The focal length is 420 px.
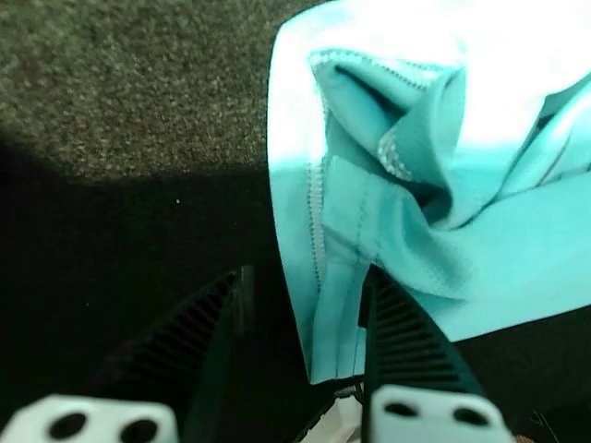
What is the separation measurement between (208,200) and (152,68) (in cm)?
4.5

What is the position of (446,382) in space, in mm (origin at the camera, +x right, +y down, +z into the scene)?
(32, 33, 83)

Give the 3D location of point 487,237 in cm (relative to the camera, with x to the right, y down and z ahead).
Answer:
(7.0, 0.8, 14.7)

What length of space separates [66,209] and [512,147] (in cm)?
14.3

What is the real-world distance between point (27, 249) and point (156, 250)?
0.042 meters

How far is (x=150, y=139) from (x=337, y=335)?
0.102m

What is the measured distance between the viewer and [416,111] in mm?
116

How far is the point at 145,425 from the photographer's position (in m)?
0.071

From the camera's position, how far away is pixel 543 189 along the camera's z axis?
0.145 meters

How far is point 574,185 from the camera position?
0.480 ft

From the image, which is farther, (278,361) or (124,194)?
(278,361)

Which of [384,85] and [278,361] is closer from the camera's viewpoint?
[384,85]

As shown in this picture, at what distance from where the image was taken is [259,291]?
0.543ft

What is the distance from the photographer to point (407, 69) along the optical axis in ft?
0.380

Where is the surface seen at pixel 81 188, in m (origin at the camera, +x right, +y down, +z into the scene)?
(-0.063, -0.008, 0.131)

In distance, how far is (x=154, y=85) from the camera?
115 millimetres

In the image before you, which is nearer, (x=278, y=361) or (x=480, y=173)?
(x=480, y=173)

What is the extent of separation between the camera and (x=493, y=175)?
13.7 cm

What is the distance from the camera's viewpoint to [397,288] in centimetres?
11.9

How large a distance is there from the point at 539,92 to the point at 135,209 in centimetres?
13.1

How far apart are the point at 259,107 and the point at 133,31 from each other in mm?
37
